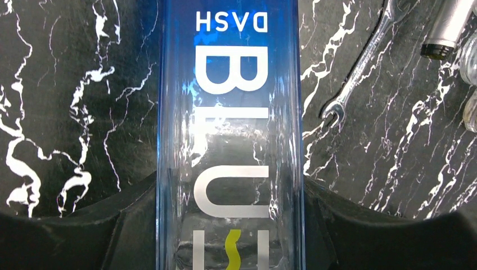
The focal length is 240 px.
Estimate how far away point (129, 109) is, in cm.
22.1
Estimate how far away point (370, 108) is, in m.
0.322
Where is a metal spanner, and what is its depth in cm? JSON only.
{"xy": [393, 13], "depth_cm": 27.9}
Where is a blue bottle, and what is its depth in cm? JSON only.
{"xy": [230, 178], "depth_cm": 9.3}
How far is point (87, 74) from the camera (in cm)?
20.0
